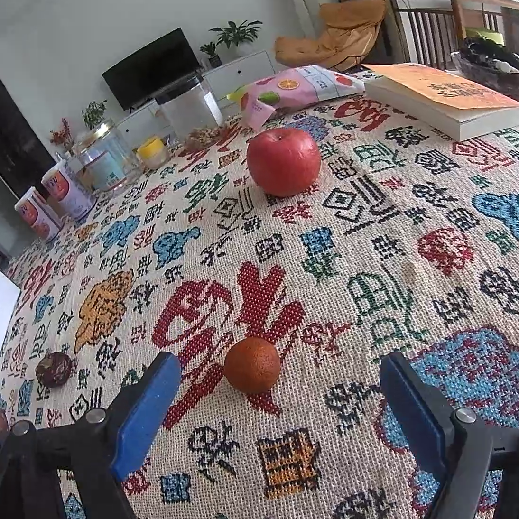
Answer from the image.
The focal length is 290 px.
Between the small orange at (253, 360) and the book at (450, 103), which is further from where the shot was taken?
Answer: the book
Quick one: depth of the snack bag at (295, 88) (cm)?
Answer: 37.2 centimetres
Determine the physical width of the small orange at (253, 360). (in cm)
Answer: 3.1 centimetres
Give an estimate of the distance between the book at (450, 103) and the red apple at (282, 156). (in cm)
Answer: 19.8 centimetres
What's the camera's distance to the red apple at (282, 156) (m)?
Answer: 0.231 metres
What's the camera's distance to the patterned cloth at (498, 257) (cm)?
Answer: 15.6 centimetres
